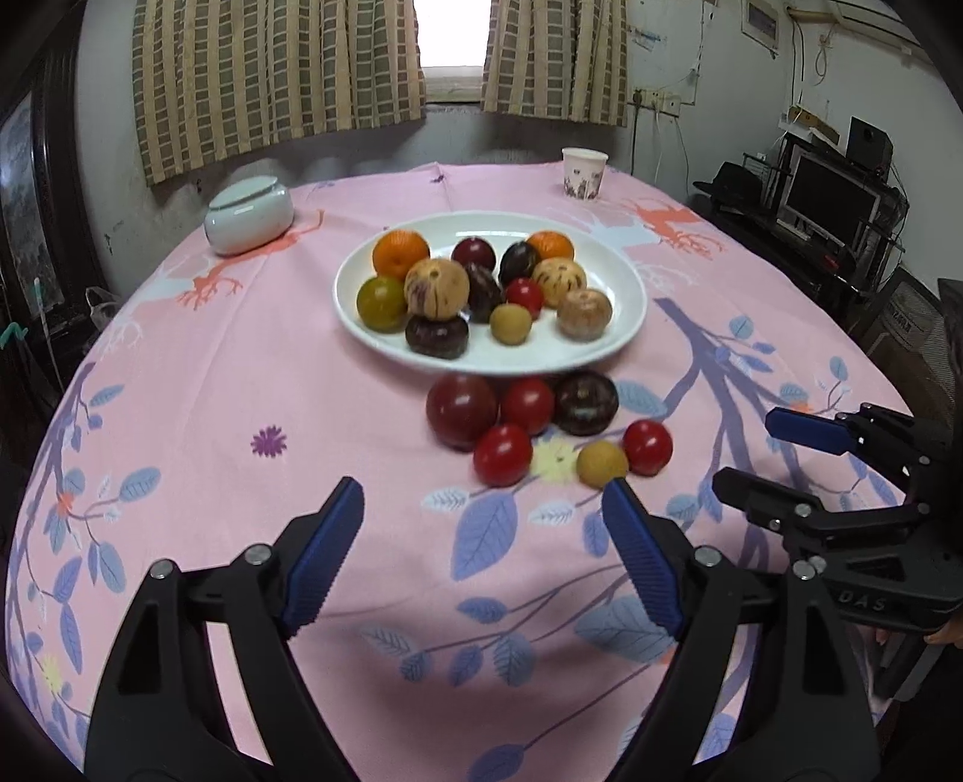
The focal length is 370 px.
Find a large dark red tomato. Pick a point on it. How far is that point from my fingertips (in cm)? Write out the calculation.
Where the fingertips would meet: at (480, 478), depth ~ 13.1 cm
Large dark red tomato: at (459, 405), depth ~ 19.0 cm
Forward = object depth - fingertip depth = 19.0 - 13.1 = 5.9 cm
Right of the fingertips ~ -1.1 cm
Down from the fingertips ~ -2.3 cm
Straight-line distance = sqrt(forward**2 + right**2 + down**2) = sqrt(5.9**2 + (-1.1)**2 + (-2.3)**2) = 6.4 cm
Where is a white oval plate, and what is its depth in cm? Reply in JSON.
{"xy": [546, 351], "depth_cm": 25.8}
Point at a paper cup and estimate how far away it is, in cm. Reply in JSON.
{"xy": [583, 164], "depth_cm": 46.5}
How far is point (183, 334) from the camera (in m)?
0.272
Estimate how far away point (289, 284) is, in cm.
33.2
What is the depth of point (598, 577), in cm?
15.1
